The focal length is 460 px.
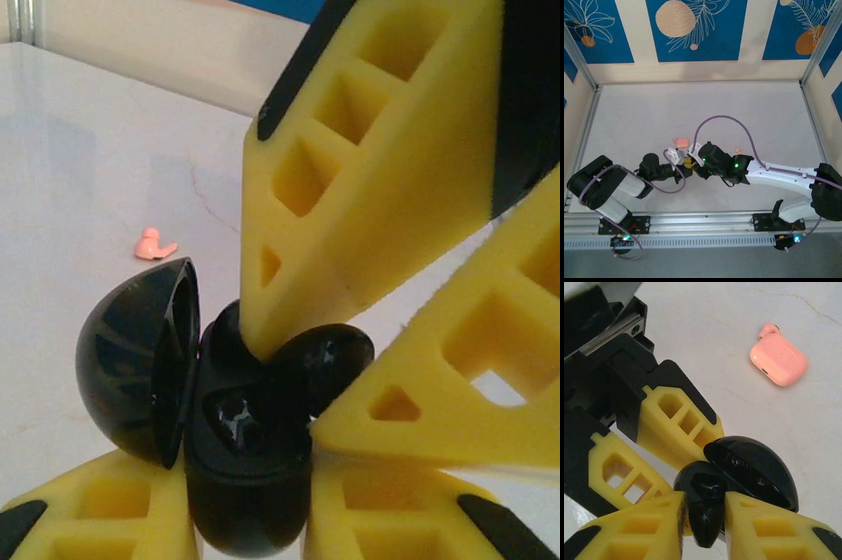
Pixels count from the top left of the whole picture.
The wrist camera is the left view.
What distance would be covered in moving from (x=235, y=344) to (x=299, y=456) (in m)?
0.03

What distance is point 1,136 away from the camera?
1.308ft

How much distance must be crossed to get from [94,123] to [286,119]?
475 millimetres

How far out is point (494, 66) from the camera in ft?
0.23

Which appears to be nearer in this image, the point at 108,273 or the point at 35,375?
the point at 35,375

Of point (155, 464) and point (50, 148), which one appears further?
point (50, 148)

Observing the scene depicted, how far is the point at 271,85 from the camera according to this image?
670 millimetres

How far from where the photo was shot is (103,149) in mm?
432

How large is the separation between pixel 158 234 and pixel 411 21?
260mm

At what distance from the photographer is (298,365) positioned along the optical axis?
2.86 inches

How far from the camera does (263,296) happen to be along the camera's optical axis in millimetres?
74

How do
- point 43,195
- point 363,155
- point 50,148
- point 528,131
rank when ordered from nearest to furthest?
point 363,155
point 528,131
point 43,195
point 50,148

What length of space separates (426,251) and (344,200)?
3.4cm

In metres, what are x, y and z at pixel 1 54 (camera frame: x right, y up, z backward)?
(-0.379, 0.308, -0.592)

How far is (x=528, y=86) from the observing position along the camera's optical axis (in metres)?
0.08

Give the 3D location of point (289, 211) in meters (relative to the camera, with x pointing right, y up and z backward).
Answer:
(0.001, 0.011, -0.073)

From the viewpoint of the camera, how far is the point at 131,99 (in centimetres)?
57.6
